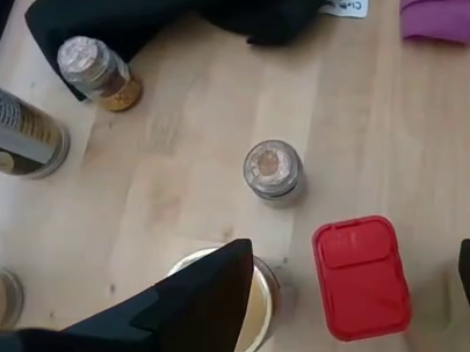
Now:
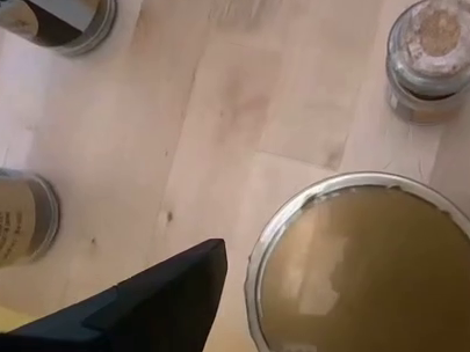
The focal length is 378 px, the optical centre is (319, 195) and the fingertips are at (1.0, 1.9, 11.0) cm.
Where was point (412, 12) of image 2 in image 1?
[254, 151]
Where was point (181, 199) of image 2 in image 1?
[121, 275]
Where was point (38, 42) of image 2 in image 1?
[11, 173]
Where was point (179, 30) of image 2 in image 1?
[116, 156]
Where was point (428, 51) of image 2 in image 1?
[263, 173]
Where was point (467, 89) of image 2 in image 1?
[301, 188]
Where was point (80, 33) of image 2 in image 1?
[43, 164]
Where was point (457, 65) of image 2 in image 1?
[280, 179]
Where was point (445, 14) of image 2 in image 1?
[270, 152]
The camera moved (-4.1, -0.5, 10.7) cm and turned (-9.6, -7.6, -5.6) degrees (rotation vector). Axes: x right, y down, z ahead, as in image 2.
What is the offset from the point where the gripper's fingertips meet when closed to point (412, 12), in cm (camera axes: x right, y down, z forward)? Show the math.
In image 1: (254, 151)
Lens distortion: small
With the camera's turn undone = (254, 151) rotated by (9.6, 7.6, 5.6) degrees = (311, 82)
Parallax in x = 311 − 412 = -101 px
Pixels from centre = 311 − 319 = -8 px
Depth = (focal length × move right − pixels from centre × move ahead) / parallax = (378 × (-4.1) − (-8) × 10.7) / (-101) = (-1549.8 − (-85.6)) / (-101) = -1464.2 / (-101) = 14.5 cm
Right of the camera = (x − centre x) × depth / focal length = (412 − 319) × 14.5 / 378 = 3.6 cm
Down from the camera = (y − centre y) × depth / focal length = (12 − 195) × 14.5 / 378 = -7.0 cm
Offset = (right, down, depth) − fingertips = (3.6, -7.0, 14.5) − (1.0, 1.9, 11.0) = (2.6, -8.9, 3.5) cm
Would the fingertips close on that exact spot? no
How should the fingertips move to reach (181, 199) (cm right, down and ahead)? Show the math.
In image 1: (121, 275)
Lens distortion: small
With the camera's turn undone = (121, 275) rotated by (9.6, 7.6, 5.6) degrees = (180, 192)
Parallax in y = 192 − 199 = -7 px, too small to triangulate
Estimated depth ≈ 21.4 cm
Right of the camera = (x − centre x) × depth / focal length = (181 − 319) × 21.4 / 378 = -7.8 cm
Down from the camera = (y − centre y) × depth / focal length = (199 − 195) × 21.4 / 378 = 0.2 cm
Offset = (right, down, depth) − fingertips = (-7.8, 0.2, 21.4) − (1.0, 1.9, 11.0) = (-8.8, -1.7, 10.4) cm
Would the fingertips close on that exact spot? no
